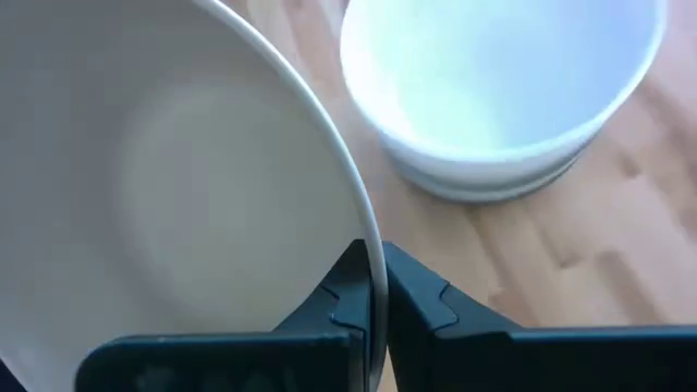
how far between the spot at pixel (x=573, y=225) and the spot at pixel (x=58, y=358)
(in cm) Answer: 32.2cm
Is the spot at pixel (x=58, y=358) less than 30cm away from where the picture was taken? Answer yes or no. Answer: yes
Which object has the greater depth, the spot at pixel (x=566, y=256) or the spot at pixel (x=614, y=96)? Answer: the spot at pixel (x=566, y=256)
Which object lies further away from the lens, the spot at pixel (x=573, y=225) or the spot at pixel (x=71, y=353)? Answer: the spot at pixel (x=573, y=225)
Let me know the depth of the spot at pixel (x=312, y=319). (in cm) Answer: 6.2cm
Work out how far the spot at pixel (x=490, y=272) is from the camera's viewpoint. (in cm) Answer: 28.5cm
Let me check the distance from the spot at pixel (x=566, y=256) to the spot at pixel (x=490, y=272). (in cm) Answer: 5.7cm
